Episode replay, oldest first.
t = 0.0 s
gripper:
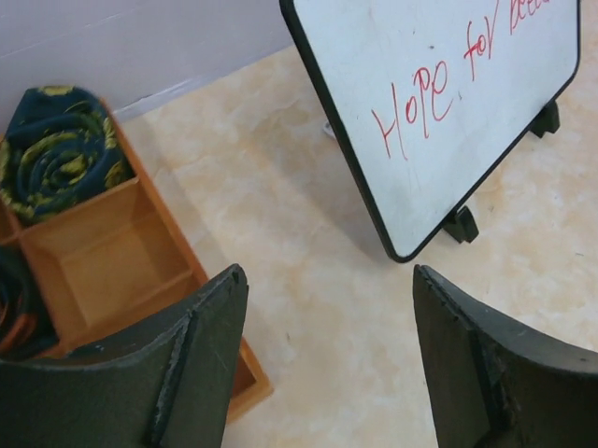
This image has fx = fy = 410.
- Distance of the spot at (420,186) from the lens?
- 28.1 centimeters.
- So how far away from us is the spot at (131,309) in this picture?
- 25.9 centimeters.
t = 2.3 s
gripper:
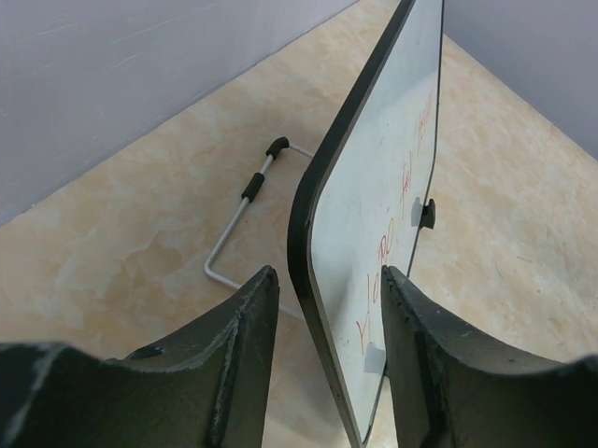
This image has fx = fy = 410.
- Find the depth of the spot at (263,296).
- 11.4 centimeters.
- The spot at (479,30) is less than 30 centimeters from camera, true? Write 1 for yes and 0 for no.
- 0
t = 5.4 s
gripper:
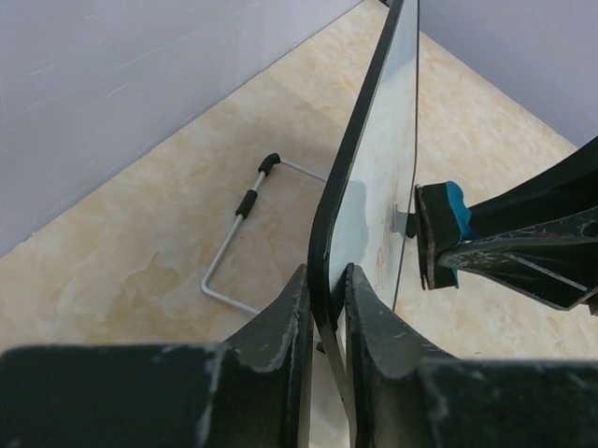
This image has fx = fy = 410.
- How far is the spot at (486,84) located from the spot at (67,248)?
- 66.1 centimeters.
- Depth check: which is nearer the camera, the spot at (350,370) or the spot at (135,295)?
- The spot at (350,370).
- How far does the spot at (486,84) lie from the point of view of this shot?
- 66.4 centimeters.
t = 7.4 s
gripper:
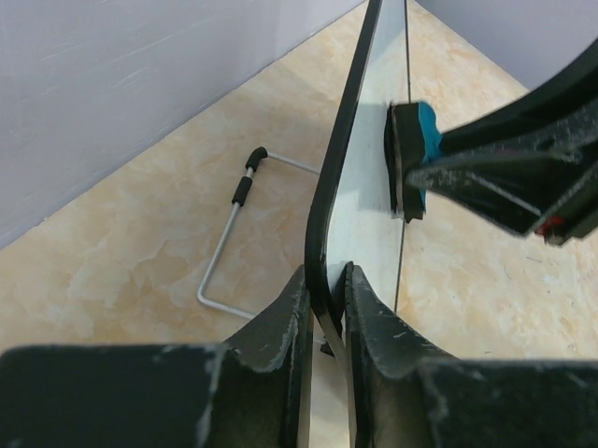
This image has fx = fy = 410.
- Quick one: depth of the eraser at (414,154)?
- 22.6 centimeters.
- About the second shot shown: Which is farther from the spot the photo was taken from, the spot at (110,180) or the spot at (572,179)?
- The spot at (572,179).
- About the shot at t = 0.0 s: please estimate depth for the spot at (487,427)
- 7.9 centimeters.
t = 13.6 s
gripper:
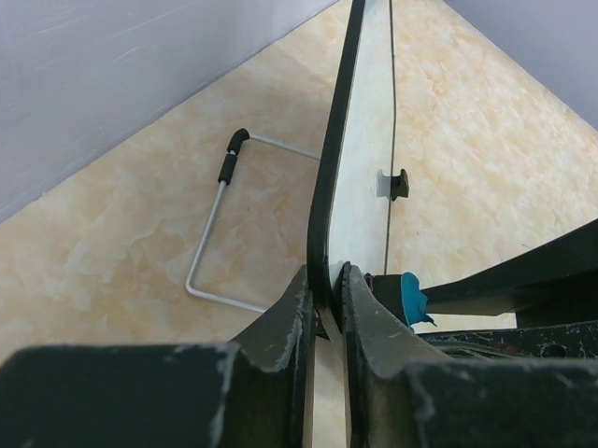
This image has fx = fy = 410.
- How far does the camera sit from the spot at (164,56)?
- 30.9 centimeters.
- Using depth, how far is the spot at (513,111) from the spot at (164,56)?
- 48.9 centimeters.
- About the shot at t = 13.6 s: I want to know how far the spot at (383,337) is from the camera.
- 8.2 centimeters.
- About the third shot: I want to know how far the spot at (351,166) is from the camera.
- 13.7 centimeters.
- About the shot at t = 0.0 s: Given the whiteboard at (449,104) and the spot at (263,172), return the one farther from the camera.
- The spot at (263,172).
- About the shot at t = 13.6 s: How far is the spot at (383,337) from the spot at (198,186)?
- 27.1 centimeters.
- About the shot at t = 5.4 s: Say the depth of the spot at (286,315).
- 9.8 centimeters.
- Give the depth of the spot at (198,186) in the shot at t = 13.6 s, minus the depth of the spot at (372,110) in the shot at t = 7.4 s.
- 14.4 centimeters.
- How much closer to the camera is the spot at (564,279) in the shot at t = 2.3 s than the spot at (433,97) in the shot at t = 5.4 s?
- 12.1 centimeters.
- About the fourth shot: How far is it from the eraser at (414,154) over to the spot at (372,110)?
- 5.3 centimeters.
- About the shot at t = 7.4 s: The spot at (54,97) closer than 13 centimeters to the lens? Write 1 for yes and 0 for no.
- 0
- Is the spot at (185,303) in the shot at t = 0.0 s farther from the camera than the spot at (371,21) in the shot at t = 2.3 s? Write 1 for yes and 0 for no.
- 0
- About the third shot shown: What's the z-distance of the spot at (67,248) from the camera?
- 28.3 centimeters.
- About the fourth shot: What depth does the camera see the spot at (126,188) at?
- 31.3 centimeters.
